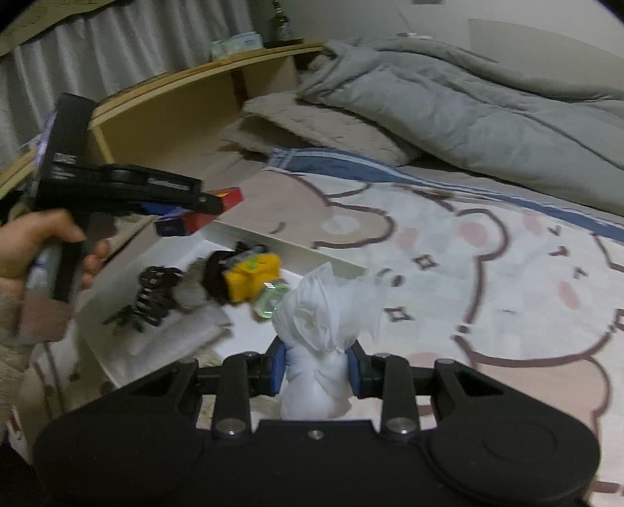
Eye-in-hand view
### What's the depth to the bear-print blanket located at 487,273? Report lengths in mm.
Estimated at 336 mm.

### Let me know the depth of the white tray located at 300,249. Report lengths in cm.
The camera is 37.6 cm from the white tray located at 300,249.

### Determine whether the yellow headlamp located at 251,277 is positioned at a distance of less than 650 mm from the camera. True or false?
True.

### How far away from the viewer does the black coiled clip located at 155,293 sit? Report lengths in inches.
I'd estimate 13.5 in.

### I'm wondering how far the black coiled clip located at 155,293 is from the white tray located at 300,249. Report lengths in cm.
Around 20.3 cm.

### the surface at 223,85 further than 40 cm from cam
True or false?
True.

